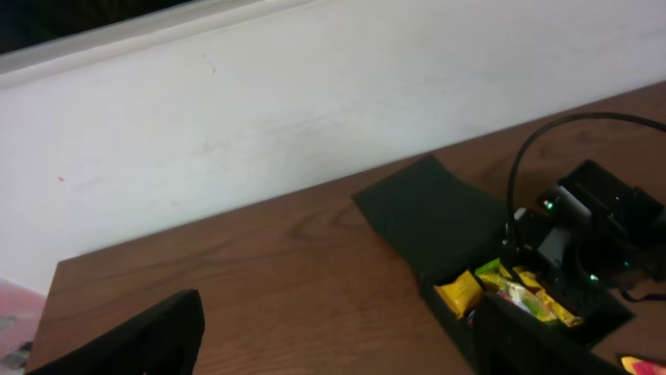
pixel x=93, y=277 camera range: 700 millimetres.
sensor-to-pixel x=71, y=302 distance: 673 millimetres.
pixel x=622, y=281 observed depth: 331 millimetres.
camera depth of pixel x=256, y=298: 611 millimetres.
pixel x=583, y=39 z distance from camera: 645 millimetres.
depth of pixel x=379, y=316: 555 millimetres.
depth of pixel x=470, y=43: 607 millimetres.
